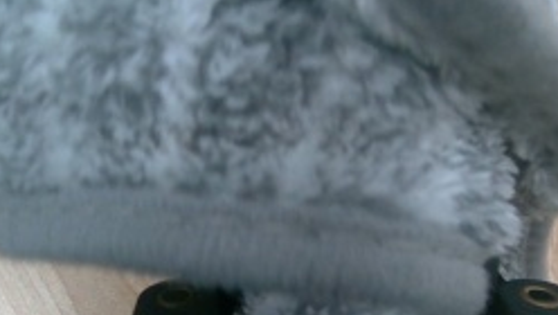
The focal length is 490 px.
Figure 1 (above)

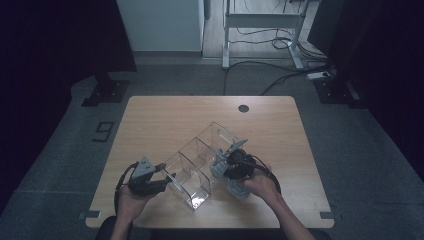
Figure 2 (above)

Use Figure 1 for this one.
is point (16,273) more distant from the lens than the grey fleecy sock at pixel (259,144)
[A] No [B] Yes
B
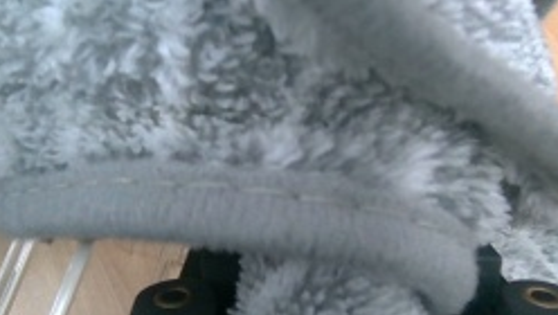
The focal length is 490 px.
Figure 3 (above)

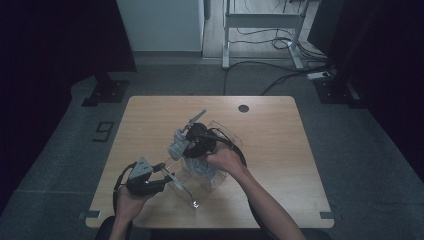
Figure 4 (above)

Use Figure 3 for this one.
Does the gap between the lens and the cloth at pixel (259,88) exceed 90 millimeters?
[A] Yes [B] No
B
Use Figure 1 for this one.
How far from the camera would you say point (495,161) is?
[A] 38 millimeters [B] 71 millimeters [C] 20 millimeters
B
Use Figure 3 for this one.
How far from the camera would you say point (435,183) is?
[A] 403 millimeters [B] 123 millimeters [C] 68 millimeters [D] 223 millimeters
C
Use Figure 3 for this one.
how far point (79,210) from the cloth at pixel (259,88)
30 millimeters
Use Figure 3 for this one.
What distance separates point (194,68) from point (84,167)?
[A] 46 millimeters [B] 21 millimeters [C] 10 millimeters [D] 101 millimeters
B
